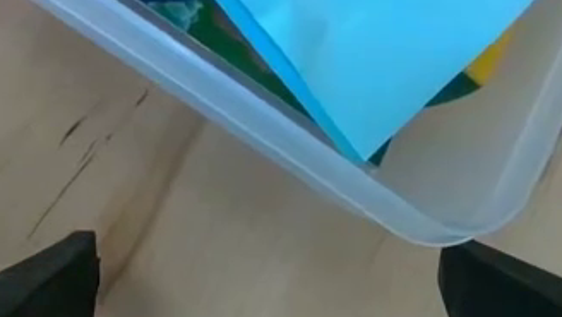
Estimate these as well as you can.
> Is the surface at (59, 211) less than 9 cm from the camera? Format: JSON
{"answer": false}
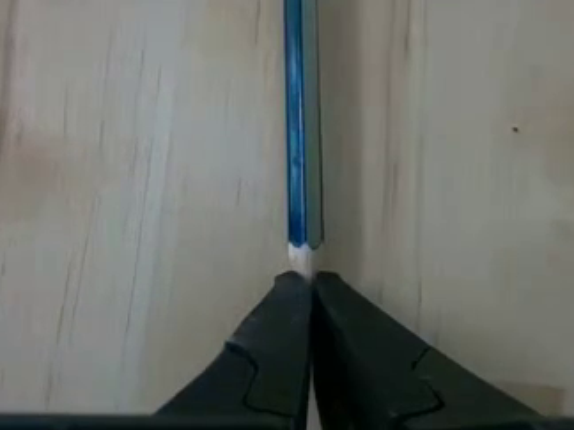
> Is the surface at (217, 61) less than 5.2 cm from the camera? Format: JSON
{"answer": false}
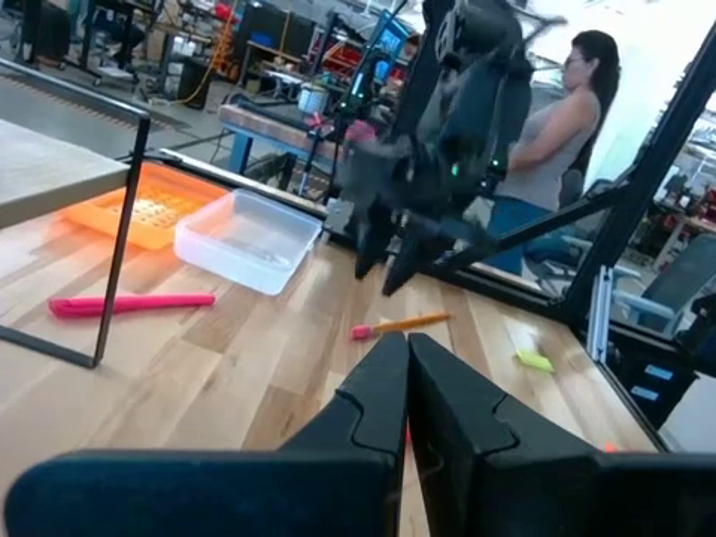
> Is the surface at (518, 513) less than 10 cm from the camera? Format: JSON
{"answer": true}
